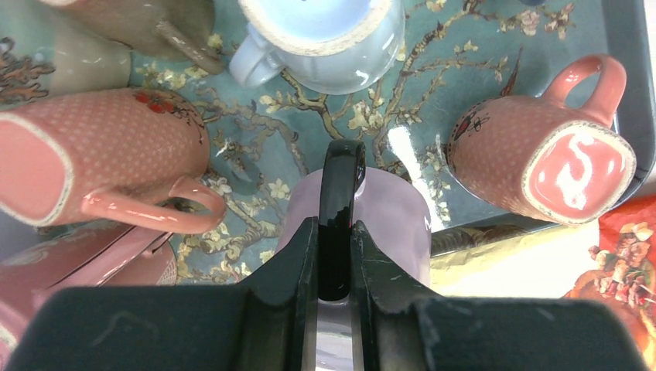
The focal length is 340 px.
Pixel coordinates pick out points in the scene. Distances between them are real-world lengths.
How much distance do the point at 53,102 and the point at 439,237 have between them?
243mm

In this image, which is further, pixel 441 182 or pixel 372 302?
pixel 441 182

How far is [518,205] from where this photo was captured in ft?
0.515

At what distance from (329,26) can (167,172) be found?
0.444 ft

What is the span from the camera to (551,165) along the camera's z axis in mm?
142

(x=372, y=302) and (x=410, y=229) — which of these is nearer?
(x=372, y=302)

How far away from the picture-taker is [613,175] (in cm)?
14.1

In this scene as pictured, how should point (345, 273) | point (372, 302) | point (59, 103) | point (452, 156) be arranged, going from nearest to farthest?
point (372, 302) → point (345, 273) → point (59, 103) → point (452, 156)

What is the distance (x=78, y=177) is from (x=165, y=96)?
92 millimetres

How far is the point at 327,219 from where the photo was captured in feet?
0.401

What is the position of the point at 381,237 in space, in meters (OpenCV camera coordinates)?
(0.023, 0.024, 0.157)

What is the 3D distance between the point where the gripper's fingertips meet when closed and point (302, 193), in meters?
0.031

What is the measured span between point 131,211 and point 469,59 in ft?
0.720

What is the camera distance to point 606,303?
230 millimetres

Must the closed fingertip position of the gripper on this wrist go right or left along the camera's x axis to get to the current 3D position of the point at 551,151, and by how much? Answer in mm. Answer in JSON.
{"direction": "right", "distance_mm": 93}

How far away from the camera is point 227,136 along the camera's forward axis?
9.62 inches

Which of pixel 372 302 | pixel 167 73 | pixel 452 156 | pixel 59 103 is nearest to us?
pixel 372 302

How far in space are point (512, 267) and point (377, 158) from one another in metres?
0.119

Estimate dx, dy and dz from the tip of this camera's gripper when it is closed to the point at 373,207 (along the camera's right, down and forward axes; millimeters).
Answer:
(20, -8, 15)

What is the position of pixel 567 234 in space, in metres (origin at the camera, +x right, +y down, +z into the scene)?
(0.157, 0.033, 0.222)

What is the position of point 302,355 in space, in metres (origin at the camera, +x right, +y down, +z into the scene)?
(-0.006, 0.034, 0.066)

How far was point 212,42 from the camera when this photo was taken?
0.230 m

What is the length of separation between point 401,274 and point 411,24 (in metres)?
0.182

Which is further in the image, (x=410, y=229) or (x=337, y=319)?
(x=410, y=229)

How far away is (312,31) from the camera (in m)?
0.133

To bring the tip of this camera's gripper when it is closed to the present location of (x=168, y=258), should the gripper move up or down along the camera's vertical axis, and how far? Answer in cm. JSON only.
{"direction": "down", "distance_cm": 4.0}

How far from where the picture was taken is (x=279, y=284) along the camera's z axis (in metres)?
0.079
